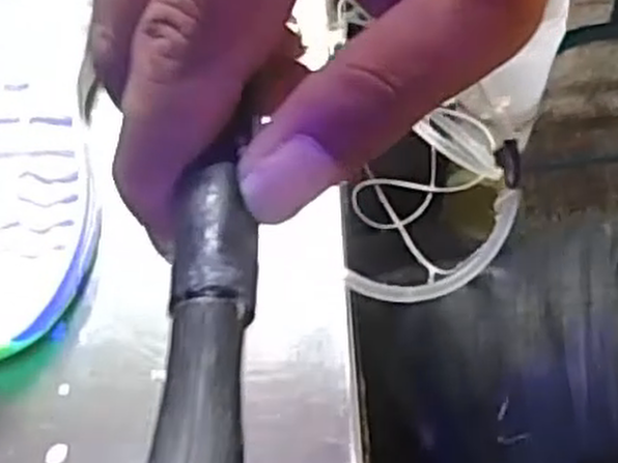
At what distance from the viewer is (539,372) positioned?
0.472m

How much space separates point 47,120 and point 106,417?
158mm

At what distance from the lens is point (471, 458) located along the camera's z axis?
1.635ft

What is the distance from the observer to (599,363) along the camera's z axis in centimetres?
45.7

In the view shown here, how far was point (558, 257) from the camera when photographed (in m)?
0.511

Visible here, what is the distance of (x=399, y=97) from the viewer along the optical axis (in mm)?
154

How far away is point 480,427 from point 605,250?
0.134m

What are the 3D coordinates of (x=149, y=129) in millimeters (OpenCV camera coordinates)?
(-28, -19, 157)

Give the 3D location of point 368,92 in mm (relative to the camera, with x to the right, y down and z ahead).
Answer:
(11, -26, 152)

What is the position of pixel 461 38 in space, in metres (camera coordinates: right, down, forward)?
(0.030, -0.037, 0.153)

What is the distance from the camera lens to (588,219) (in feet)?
3.823

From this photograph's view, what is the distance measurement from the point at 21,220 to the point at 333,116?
29.1 cm

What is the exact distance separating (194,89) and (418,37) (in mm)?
42

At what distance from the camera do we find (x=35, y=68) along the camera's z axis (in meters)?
0.452

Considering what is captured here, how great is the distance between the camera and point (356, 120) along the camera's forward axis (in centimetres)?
15.4

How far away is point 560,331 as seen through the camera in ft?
1.565
